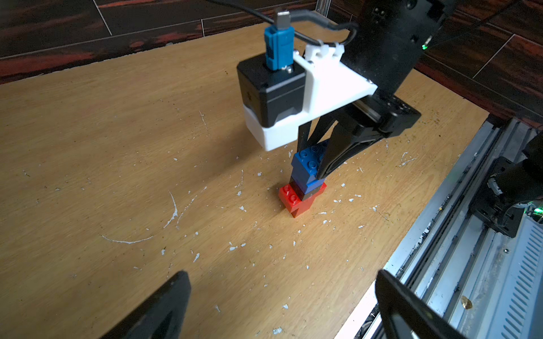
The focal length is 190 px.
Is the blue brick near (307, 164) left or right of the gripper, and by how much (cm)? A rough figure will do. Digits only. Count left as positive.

-3

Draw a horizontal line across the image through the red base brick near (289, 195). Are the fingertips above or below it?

below

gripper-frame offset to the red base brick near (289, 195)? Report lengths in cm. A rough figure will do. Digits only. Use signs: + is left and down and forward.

-2, 6, 15

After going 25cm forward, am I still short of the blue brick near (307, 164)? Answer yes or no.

no

